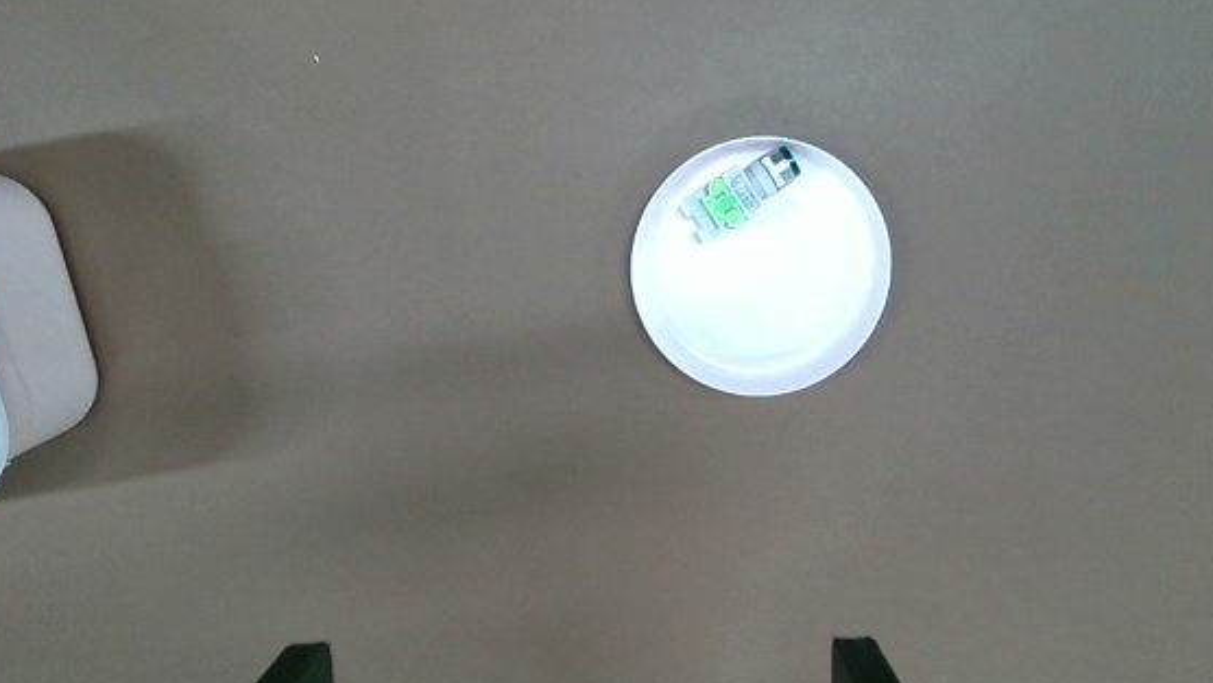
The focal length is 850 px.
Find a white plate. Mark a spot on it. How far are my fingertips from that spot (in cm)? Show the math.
Where the fingertips would meet: at (584, 655), depth ≈ 16.4 cm
White plate: at (775, 332), depth ≈ 61.8 cm
Forward = object depth − fingertip depth = 61.8 − 16.4 = 45.4 cm
Right of the fingertips ≈ 11.0 cm
Down from the fingertips ≈ -7.1 cm
Total distance = √(forward² + right² + down²) = √(45.4² + 11.0² + (-7.1)²) = 47.3 cm
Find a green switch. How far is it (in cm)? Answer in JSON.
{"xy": [736, 201], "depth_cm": 57.8}
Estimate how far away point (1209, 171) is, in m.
0.592
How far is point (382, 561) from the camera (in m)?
0.664
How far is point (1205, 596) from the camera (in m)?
0.652
